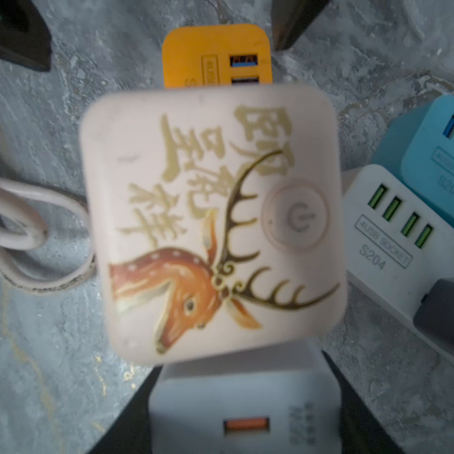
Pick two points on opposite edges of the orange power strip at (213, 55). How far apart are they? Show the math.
Actual span ~ 4.9 cm
Edges: (162, 58), (270, 52)
Span in the image = sqrt((270 - 162)**2 + (58 - 52)**2) = 108 px
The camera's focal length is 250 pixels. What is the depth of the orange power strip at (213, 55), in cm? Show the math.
Depth = focal length * actual span / span in the image = 250 * 4.9 / 108 = 11.3 cm
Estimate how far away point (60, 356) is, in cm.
13.8
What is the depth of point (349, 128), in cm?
15.4
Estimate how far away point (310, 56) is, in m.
0.149
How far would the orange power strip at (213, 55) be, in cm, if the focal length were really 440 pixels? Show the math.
Depth = focal length * actual span / span in the image = 440 * 4.9 / 108 = 20.0 cm
